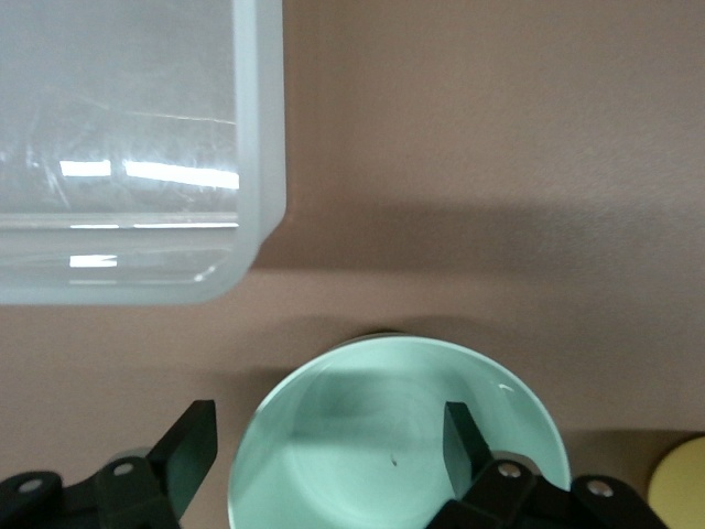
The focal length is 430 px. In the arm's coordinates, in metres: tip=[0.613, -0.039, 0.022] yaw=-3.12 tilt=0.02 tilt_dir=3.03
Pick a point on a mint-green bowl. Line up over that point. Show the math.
Mint-green bowl: pixel (342, 449)
Where the gripper would land: (331, 408)
Offset right in the picture ≈ 0.005 m
Offset up in the picture ≈ -0.019 m
Picture right, in the arm's axes = (cos(yaw), sin(yaw)) = (cos(-3.12), sin(-3.12)) = (-1.000, -0.022)
Picture up, in the arm's axes = (-sin(yaw), cos(yaw)) = (0.022, -1.000)
Move = offset right * picture right + offset up * picture up = 0.005 * (-1.000, -0.022) + (-0.019) * (0.022, -1.000) = (-0.005, 0.019) m
New position = tip + move = (0.613, -0.039) + (-0.005, 0.019) = (0.608, -0.020) m
Length of the move = sqrt((-0.005)^2 + 0.019^2) = 0.01965 m
Already lined up (within 0.02 m)? 0.01965 < 0.02, so yes
